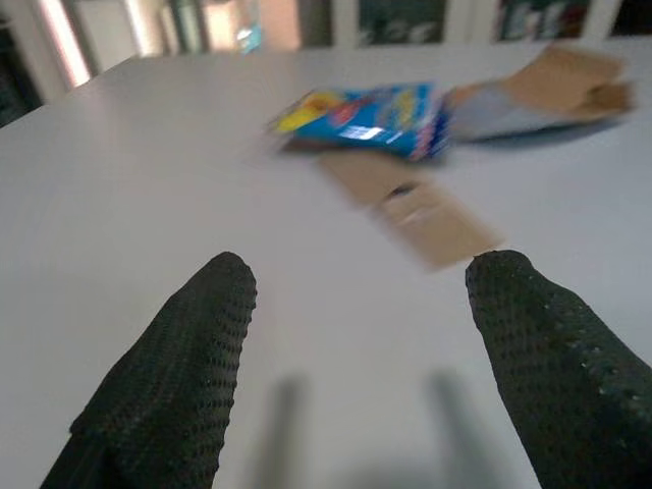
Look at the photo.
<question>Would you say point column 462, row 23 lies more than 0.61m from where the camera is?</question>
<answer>Yes.</answer>
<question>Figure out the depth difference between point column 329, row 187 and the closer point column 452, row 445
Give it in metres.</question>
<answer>0.154m.</answer>
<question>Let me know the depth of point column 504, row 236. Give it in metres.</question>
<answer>0.246m.</answer>
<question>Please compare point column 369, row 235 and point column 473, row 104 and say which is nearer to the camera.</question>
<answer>Point column 369, row 235.</answer>
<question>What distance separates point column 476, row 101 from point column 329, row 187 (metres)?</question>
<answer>0.133m.</answer>
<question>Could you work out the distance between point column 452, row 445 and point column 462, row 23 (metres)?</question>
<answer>1.073m.</answer>
